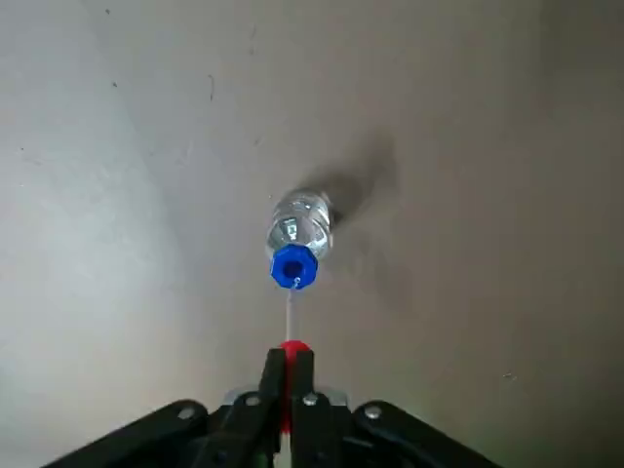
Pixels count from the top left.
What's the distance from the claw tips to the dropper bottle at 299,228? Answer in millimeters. 168
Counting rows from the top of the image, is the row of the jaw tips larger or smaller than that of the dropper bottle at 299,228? larger
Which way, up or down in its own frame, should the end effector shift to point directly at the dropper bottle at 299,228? up
